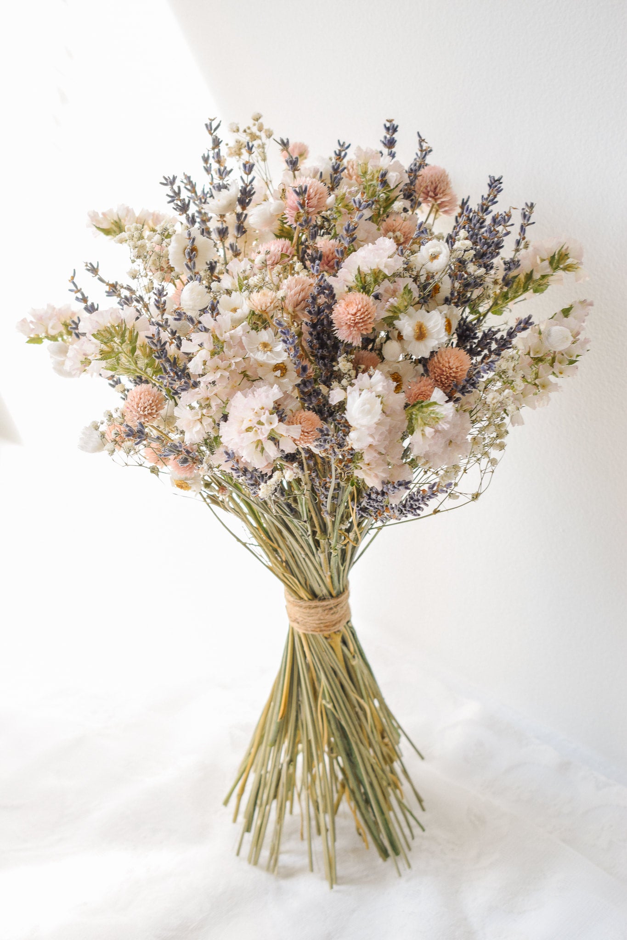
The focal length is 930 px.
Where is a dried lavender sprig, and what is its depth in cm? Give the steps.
Location: (518, 243)
Edges: (505, 286), (531, 202)
Size in pixels = sqrt((531 - 505)^2 + (286 - 202)^2) = 88 px
Real size ≈ 4.6 cm
Distance from the camera = focal length * real size / size in pixels = 930 * 4.6 / 88 = 48.6 cm
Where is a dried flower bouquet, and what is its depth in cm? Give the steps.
Location: (318, 408)
Edges: (301, 143), (329, 882)
Size in pixels = sqrt((329 - 301)^2 + (882 - 143)^2) = 740 px
Real size ≈ 37.7 cm
Distance from the camera = focal length * real size / size in pixels = 930 * 37.7 / 740 = 47.4 cm
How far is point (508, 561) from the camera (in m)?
0.698
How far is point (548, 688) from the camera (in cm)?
70.6
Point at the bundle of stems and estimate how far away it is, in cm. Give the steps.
Location: (318, 697)
Edges: (295, 480), (335, 881)
Size in pixels = sqrt((335 - 295)^2 + (881 - 480)^2) = 403 px
Real size ≈ 25.6 cm
Distance from the camera = focal length * real size / size in pixels = 930 * 25.6 / 403 = 59.1 cm
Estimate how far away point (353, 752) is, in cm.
59.0
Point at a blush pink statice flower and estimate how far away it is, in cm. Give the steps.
Location: (257, 427)
Edges: (249, 388), (263, 469)
Size in pixels = sqrt((263 - 249)^2 + (469 - 388)^2) = 82 px
Real size ≈ 3.8 cm
Distance from the camera = focal length * real size / size in pixels = 930 * 3.8 / 82 = 43.1 cm
